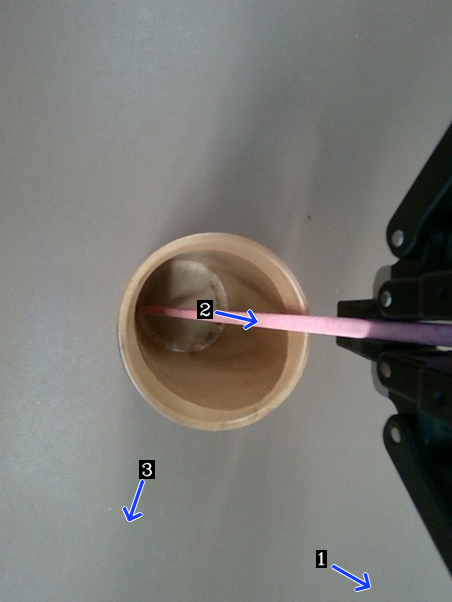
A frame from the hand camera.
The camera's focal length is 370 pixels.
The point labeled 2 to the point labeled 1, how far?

The point labeled 2 and the point labeled 1 sit about 32 cm from each other.

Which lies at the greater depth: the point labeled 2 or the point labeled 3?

Seen from the camera, of the point labeled 2 and the point labeled 3 the further one is the point labeled 3.

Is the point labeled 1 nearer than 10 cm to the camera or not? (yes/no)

no

